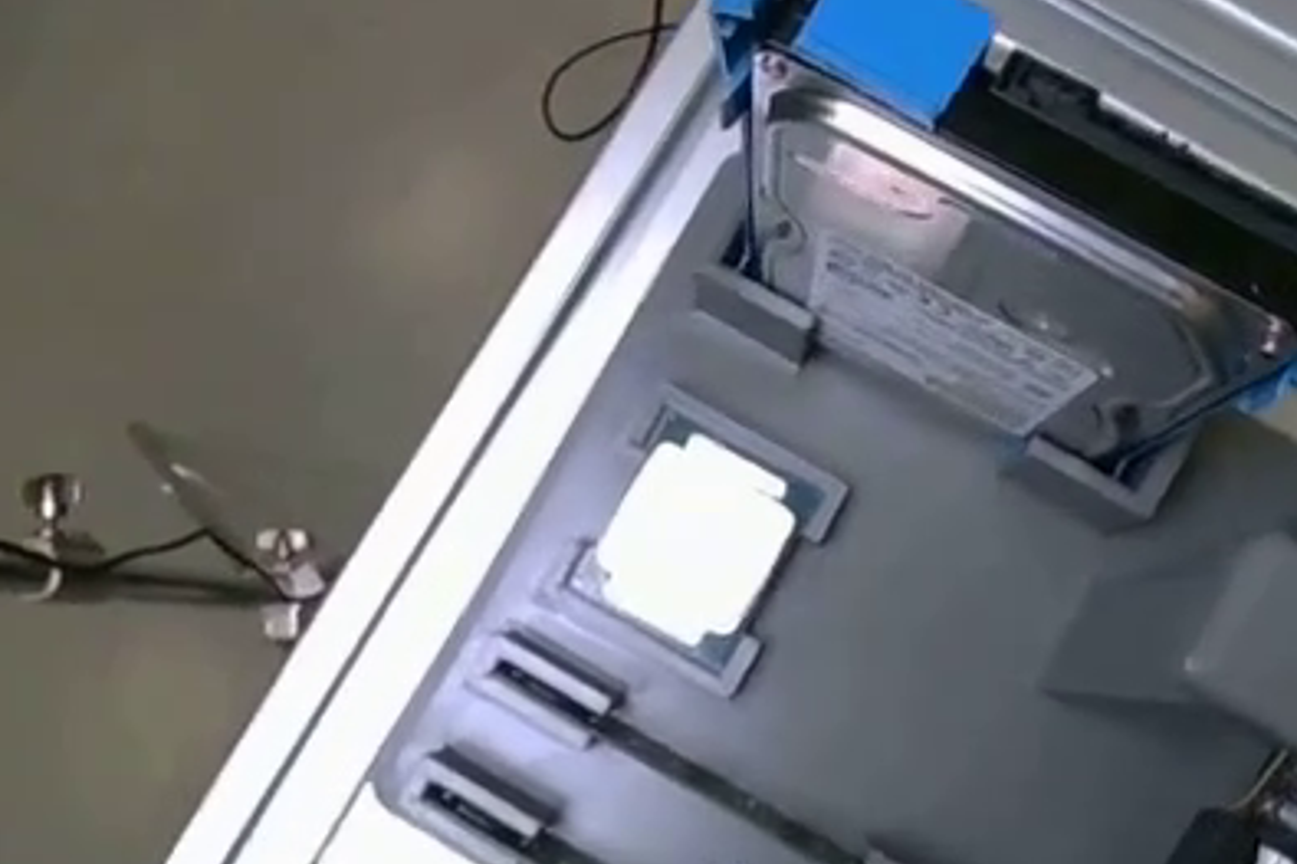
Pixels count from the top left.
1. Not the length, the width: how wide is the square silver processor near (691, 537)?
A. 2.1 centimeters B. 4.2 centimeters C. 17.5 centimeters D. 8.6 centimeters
B. 4.2 centimeters
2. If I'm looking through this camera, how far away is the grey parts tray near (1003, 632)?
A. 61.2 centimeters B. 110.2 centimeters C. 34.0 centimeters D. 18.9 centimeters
C. 34.0 centimeters
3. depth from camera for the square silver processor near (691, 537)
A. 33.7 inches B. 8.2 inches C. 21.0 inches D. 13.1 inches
D. 13.1 inches
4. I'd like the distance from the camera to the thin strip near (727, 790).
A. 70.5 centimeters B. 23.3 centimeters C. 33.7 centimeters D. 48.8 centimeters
C. 33.7 centimeters
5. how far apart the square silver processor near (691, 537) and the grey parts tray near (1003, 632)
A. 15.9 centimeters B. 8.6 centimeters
B. 8.6 centimeters
